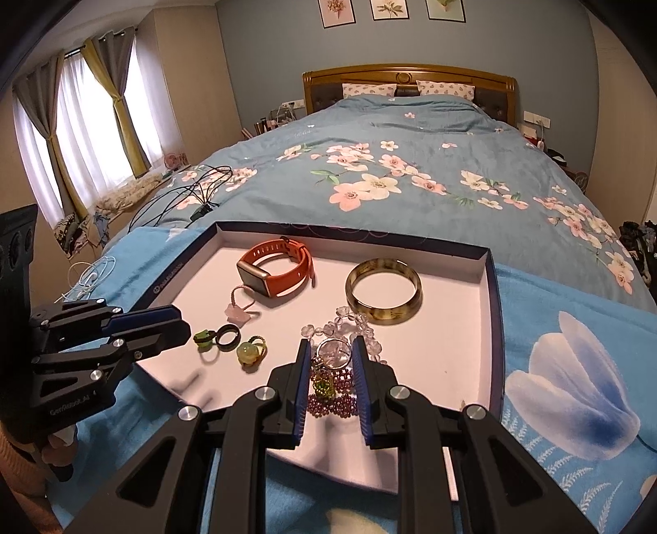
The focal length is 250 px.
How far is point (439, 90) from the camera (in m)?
1.270
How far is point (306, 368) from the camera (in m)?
0.101
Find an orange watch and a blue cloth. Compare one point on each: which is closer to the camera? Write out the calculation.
Orange watch: pixel (267, 284), depth ≈ 20.4 cm
Blue cloth: pixel (299, 497), depth ≈ 10.4 cm
Depths: 10.4 < 20.4
Answer: blue cloth
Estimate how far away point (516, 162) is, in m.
0.671
